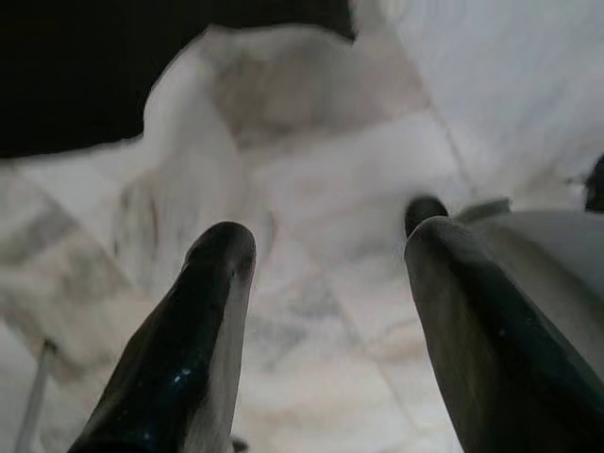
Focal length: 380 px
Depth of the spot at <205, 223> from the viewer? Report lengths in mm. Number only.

659

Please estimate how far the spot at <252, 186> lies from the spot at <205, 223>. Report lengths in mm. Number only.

107

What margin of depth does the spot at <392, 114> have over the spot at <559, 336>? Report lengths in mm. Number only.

515

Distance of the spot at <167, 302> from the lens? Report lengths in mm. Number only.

67

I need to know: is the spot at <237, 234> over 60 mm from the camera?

Yes

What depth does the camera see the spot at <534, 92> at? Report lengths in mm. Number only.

546

